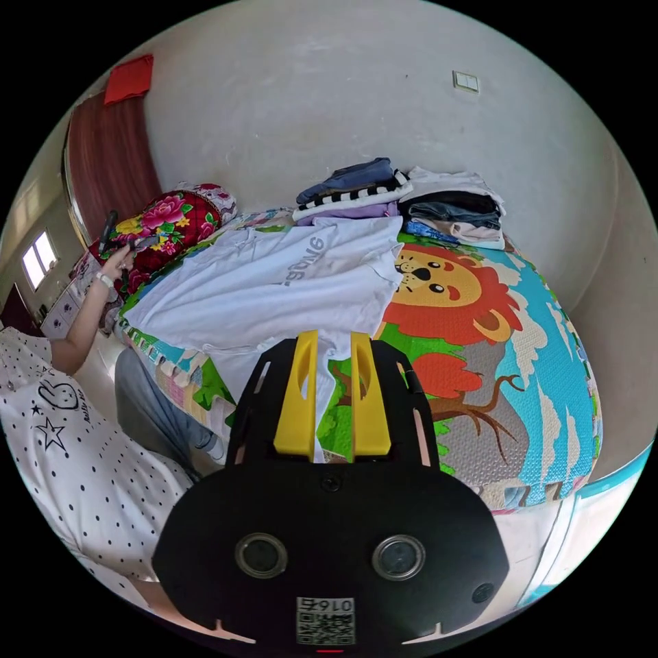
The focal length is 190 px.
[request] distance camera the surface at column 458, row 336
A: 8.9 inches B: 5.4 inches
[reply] A
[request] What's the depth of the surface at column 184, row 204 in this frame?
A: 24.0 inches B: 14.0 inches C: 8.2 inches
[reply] A
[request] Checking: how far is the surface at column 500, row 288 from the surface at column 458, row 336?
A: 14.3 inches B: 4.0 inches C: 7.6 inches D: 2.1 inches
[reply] C
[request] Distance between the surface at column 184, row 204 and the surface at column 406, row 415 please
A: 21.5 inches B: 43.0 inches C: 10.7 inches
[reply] B
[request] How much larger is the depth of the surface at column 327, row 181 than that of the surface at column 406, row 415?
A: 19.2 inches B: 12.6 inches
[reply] A
